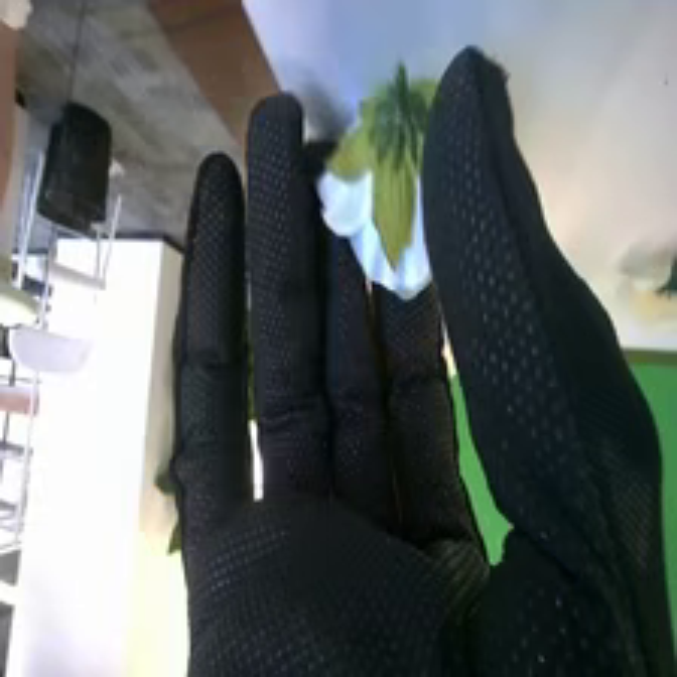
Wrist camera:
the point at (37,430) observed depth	9.3 feet
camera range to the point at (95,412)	9.1 feet
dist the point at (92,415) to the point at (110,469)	1.0 feet
